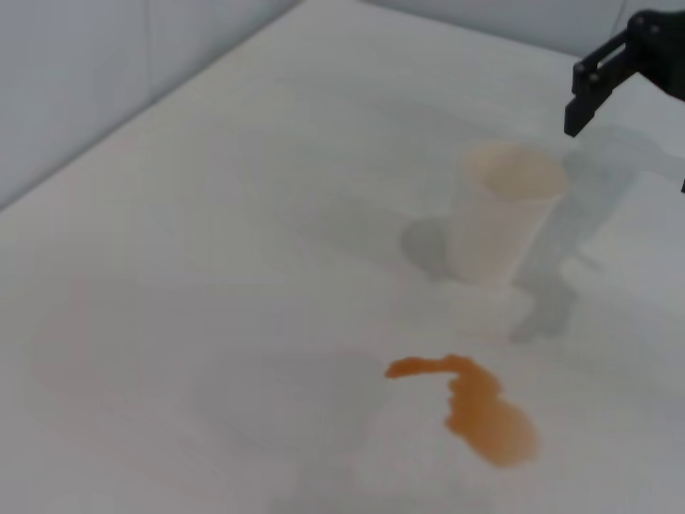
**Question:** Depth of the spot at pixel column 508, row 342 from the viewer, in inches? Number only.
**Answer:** 16.4

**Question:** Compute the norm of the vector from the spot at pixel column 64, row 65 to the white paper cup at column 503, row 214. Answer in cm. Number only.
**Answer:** 32.0

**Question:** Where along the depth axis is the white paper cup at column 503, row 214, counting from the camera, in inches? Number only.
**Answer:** 15.9

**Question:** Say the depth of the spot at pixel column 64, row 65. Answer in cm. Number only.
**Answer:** 46.4

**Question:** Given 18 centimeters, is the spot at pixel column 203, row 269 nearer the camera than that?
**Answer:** no

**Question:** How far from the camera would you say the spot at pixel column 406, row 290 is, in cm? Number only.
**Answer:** 43.9

